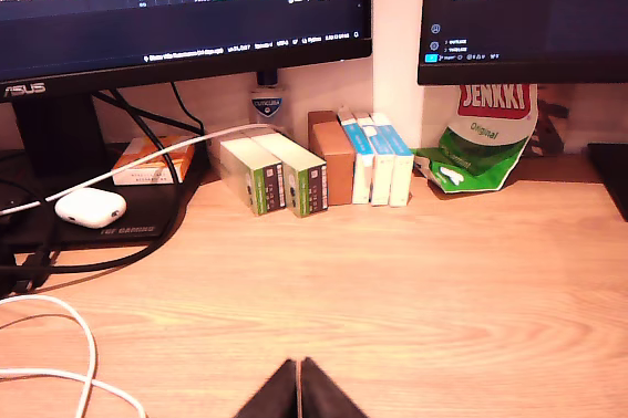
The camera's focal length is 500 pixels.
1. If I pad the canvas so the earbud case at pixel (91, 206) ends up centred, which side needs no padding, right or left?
Right.
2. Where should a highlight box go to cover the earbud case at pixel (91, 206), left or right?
Left.
